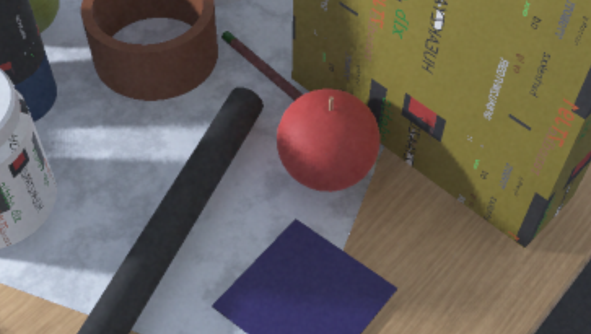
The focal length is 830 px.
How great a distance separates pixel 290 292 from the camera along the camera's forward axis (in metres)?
0.502

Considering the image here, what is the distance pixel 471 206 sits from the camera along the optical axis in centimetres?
53.8

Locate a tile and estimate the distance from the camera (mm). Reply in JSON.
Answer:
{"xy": [305, 300], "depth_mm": 498}

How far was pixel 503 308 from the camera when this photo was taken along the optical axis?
1.641 ft

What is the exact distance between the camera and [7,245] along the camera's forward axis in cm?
51.3
